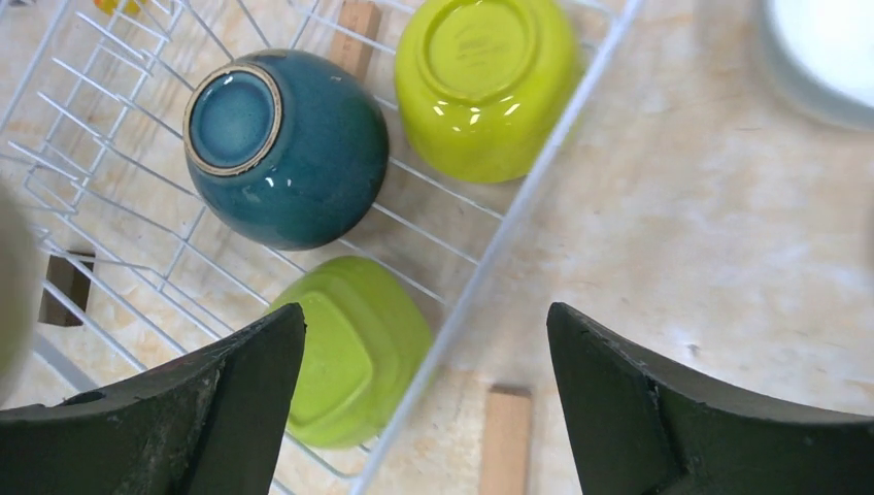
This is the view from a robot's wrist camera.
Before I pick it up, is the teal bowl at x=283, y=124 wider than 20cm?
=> no
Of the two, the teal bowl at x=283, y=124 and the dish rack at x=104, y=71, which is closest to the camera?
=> the teal bowl
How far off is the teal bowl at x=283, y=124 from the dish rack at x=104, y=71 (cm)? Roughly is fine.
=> roughly 29cm
